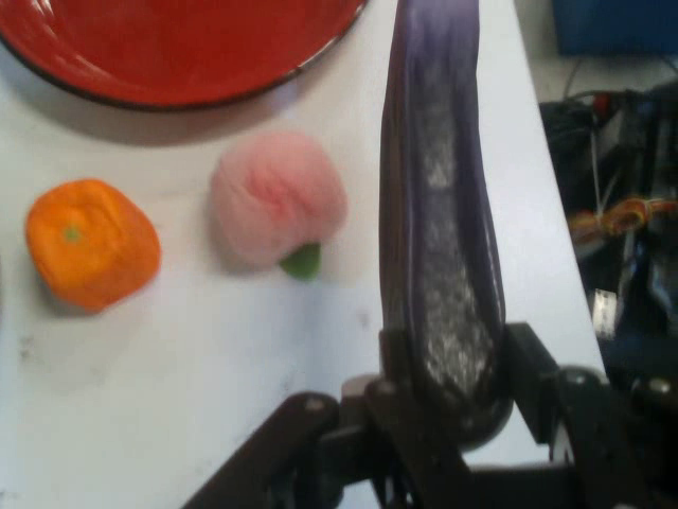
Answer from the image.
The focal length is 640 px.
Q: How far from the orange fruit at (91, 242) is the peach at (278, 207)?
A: My estimate is 9.0 centimetres.
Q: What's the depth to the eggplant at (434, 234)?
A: Estimated at 18.4 centimetres.
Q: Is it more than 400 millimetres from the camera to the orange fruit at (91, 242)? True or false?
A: false
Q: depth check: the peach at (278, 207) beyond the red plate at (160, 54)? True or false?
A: false
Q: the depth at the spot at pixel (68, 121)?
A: It's 37.5 centimetres away.
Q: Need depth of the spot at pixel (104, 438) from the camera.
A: I'd say 33.0 centimetres.
